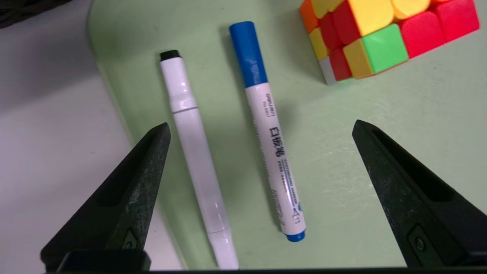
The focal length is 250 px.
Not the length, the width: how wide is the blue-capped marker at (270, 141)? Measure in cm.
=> ~1.5 cm.
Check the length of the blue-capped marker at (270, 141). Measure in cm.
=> ~14.6 cm.
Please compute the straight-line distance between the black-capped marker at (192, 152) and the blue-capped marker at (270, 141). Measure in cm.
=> ~4.9 cm.
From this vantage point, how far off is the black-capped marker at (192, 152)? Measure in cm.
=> ~15.4 cm.
